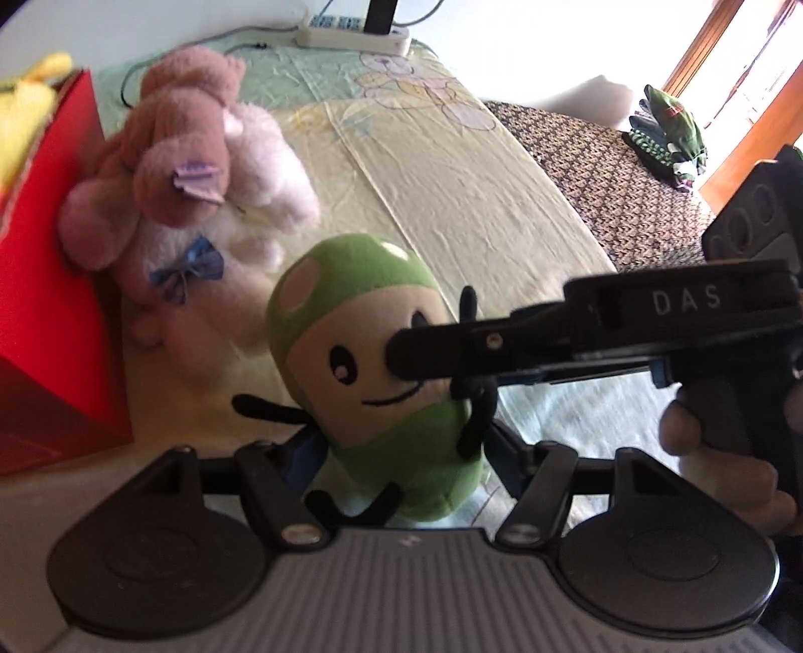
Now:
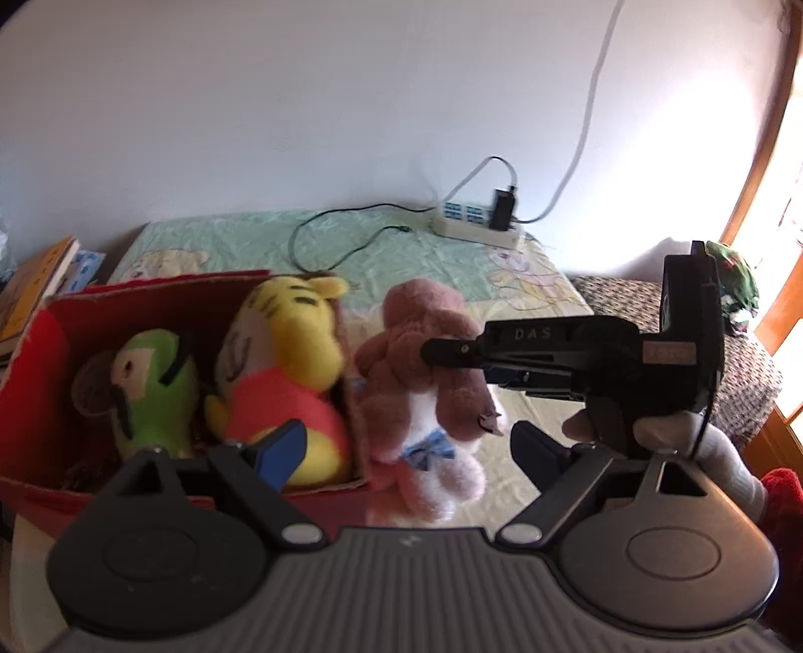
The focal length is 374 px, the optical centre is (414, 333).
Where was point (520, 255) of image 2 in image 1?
[405, 61]
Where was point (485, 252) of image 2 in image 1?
[357, 59]
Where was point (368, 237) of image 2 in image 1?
hidden
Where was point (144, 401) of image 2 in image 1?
out of view
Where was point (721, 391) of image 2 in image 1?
[665, 240]
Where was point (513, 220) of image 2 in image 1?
[394, 24]
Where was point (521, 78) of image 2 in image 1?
out of view
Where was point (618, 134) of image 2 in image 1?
out of view
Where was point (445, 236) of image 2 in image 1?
[309, 47]
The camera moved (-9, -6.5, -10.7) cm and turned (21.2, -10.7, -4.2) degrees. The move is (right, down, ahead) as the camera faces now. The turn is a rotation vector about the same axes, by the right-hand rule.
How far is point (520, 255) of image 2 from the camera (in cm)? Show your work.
Match in image 1: (405, 61)
Lens distortion: too large to triangulate
Depth ~ 64.2 cm
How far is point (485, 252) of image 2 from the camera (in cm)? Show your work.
Match in image 1: (357, 59)
Lens distortion: too large to triangulate
Depth ~ 62.7 cm
